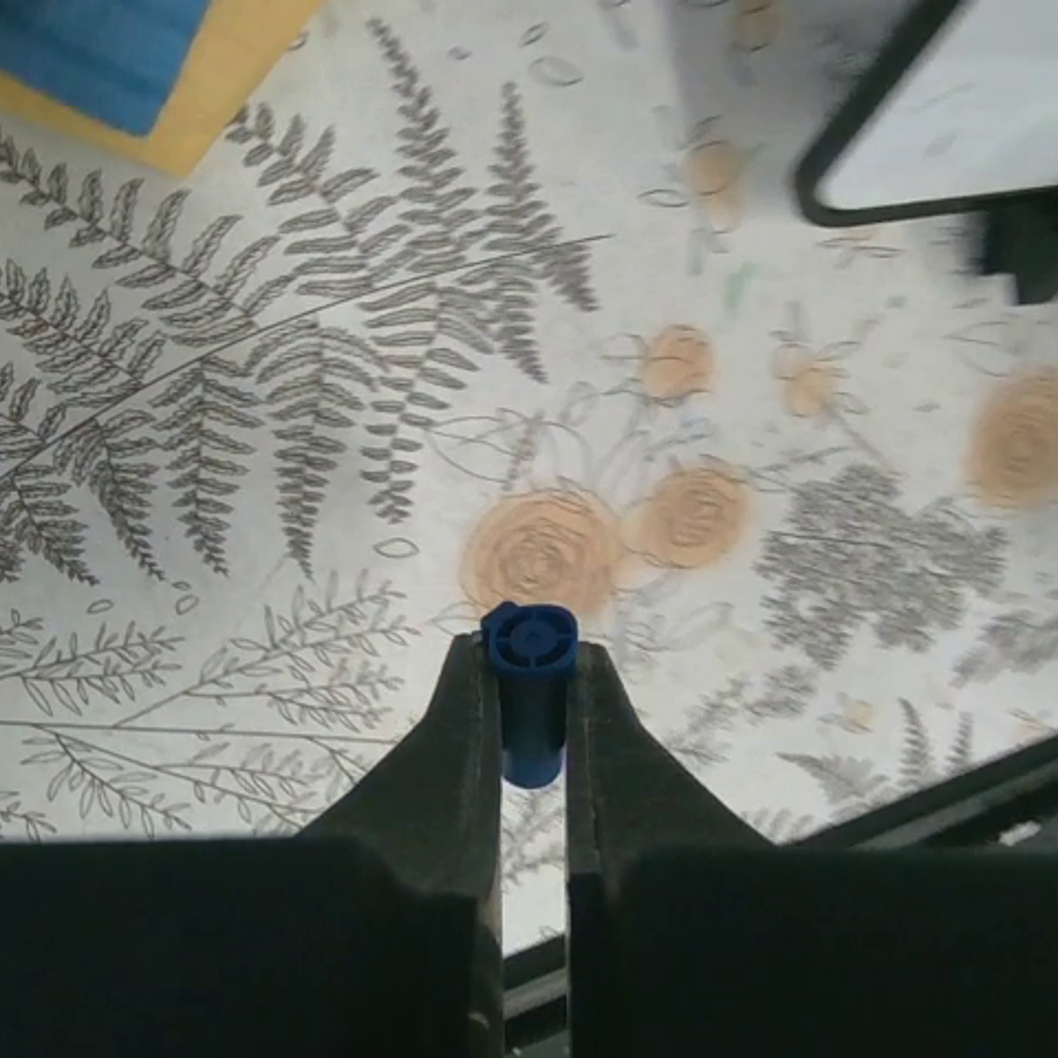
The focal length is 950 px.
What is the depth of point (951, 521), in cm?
26.9
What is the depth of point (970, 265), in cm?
24.2
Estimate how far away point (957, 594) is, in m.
0.280
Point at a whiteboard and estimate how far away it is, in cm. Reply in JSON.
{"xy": [1056, 93], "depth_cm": 17.1}
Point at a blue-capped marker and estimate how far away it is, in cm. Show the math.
Location: (530, 633)
Edges: (530, 607), (530, 787)
Apparent span = 787 - 607 = 180 px
True span ≈ 2.4 cm
Depth = focal length × true span / apparent span = 950 × 2.4 / 180 = 12.7 cm
